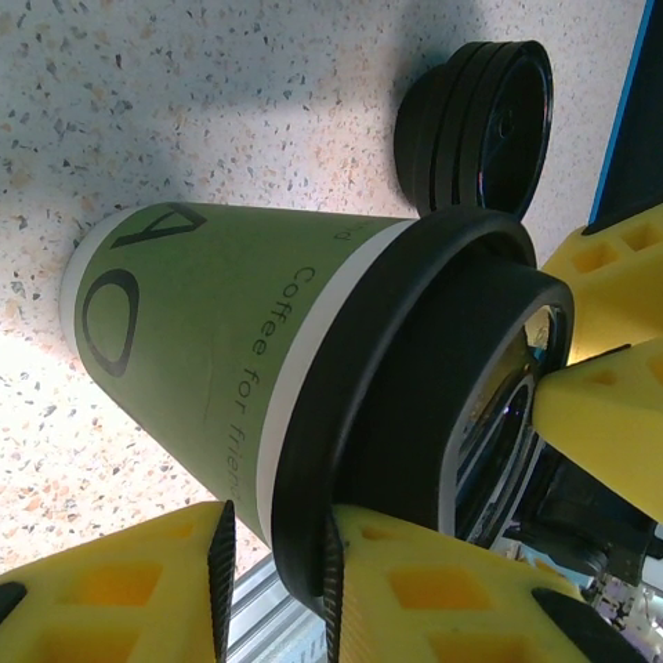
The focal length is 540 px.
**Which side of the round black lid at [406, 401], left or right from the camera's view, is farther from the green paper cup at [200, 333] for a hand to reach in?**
right

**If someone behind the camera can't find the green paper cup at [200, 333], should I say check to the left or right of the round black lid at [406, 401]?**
left

